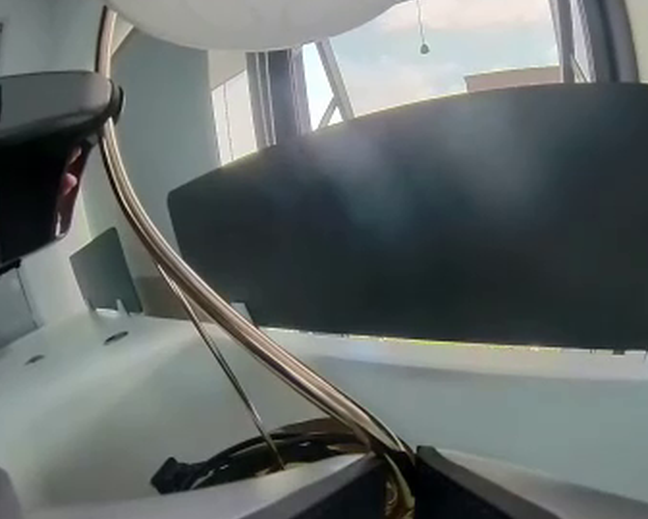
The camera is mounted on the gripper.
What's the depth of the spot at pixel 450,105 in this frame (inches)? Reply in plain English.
Estimated at 8.7 inches.
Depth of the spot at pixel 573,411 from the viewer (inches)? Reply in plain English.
Around 5.7 inches.
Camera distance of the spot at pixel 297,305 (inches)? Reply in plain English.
Close to 15.0 inches.
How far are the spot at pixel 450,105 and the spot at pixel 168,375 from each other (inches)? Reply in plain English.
Around 18.5 inches, point to point.
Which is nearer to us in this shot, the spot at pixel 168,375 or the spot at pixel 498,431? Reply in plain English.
The spot at pixel 498,431 sits closer.
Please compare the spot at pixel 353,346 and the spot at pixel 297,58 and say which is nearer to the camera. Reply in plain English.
The spot at pixel 353,346 is the nearer one.
